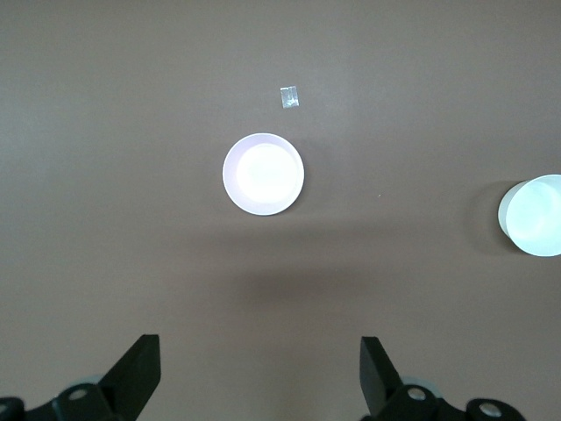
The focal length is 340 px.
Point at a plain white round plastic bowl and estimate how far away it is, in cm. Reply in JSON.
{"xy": [530, 206], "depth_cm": 51.9}
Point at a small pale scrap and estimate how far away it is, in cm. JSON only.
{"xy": [289, 92], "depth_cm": 51.6}
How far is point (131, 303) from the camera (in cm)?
59.2
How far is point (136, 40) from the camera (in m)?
0.515
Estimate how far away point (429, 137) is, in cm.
51.5
